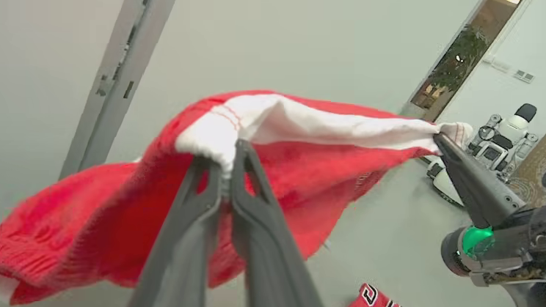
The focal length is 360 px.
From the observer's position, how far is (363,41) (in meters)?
0.856

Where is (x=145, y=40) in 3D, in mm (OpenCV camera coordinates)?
(-192, -173, 516)

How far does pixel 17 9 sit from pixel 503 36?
3.278 metres

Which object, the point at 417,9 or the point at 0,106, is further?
the point at 417,9

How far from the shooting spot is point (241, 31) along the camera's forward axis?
62.1 centimetres

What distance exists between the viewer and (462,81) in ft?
9.991

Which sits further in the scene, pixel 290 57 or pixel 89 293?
pixel 290 57

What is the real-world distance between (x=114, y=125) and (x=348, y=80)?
1.923 feet

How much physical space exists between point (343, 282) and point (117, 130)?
0.464m

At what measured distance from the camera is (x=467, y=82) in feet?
9.942

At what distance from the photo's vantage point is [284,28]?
0.679 m

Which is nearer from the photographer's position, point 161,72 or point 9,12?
point 9,12

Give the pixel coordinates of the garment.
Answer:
[88, 226]

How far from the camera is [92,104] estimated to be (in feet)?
1.710

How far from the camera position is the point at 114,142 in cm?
59.4

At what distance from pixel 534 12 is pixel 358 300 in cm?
303.3

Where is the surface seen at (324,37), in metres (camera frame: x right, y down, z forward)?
(0.107, -0.244, 0.765)

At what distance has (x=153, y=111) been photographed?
0.605m
